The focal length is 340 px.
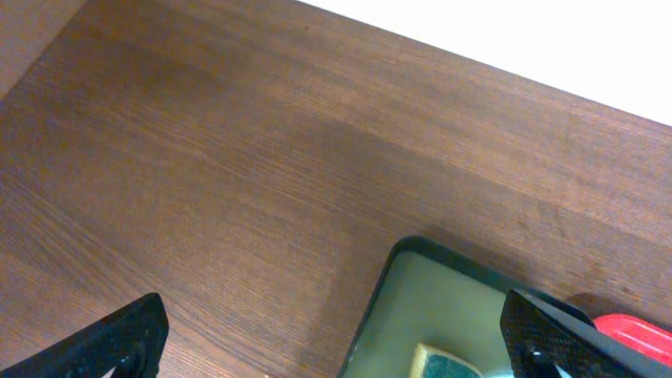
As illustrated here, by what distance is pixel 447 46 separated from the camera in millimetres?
421

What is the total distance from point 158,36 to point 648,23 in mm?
533

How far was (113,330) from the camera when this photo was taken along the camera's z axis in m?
0.074

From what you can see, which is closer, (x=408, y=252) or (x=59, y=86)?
(x=408, y=252)

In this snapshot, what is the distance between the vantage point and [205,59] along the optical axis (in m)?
0.427

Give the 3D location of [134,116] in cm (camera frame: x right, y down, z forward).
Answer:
(-23.9, -8.8, 40.2)

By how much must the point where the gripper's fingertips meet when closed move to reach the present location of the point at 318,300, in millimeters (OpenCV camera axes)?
(-16, 75, 238)

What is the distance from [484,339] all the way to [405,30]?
14.19 inches

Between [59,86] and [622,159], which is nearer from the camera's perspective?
[622,159]

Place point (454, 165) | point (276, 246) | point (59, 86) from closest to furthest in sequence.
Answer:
point (276, 246)
point (454, 165)
point (59, 86)

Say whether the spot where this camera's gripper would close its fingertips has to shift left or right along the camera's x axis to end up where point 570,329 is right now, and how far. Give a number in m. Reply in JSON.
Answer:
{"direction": "right", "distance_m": 0.049}

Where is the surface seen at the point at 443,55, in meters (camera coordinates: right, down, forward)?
(0.135, -0.169, 0.427)

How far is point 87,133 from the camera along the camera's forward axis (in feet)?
1.293

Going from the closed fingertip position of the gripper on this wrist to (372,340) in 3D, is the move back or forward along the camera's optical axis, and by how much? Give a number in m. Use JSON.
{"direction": "forward", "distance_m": 0.223}

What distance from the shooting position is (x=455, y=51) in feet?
1.396

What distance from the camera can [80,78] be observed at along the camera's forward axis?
41.9cm

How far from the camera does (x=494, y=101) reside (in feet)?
1.328

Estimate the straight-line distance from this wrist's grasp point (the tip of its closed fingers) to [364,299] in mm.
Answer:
251

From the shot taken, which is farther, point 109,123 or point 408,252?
point 109,123

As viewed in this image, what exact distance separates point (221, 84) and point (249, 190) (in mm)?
144

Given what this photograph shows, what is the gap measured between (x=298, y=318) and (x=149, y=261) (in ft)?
0.536

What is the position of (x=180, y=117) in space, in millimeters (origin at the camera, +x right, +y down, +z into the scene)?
(-184, -86, 400)

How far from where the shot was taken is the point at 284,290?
33.7cm

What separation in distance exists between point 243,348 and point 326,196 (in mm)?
168

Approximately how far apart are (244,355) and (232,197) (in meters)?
0.157

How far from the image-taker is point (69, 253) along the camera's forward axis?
34.9 centimetres

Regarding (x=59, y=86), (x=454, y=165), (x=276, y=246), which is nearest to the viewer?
(x=276, y=246)
